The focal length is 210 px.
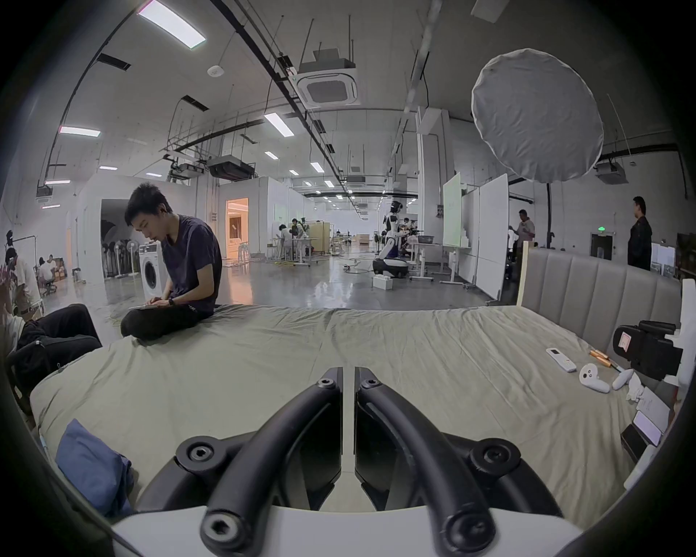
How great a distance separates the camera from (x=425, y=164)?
5.168 meters

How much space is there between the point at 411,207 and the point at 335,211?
8.965 feet

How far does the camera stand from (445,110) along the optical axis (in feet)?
14.853

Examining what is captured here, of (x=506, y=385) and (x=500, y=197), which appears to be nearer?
(x=506, y=385)

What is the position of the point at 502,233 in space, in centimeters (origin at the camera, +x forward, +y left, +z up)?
(217.6, -202.0, 60.7)

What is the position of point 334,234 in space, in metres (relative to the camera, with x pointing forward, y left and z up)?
(7.011, 0.468, 1.576)

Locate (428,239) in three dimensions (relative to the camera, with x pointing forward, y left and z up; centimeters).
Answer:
(391.6, -161.0, 80.9)

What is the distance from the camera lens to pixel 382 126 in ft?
17.778

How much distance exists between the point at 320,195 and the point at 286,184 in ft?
5.311

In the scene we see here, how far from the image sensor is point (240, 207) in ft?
21.620

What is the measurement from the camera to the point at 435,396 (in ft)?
1.305

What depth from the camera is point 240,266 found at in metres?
5.448

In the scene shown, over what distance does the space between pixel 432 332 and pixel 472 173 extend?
7.168 meters

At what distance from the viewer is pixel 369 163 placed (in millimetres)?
7049

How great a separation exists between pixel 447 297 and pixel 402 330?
2348mm

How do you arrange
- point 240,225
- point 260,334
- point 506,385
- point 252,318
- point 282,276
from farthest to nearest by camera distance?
point 240,225 > point 282,276 > point 252,318 > point 260,334 > point 506,385

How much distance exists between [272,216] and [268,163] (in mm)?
2220

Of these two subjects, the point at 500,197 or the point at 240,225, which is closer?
the point at 500,197

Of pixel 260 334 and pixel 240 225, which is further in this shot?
pixel 240 225

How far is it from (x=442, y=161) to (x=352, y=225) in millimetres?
3677

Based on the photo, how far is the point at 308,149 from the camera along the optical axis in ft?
20.599

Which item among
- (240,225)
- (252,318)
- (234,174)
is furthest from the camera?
(240,225)

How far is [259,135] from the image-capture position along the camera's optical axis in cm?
539.1
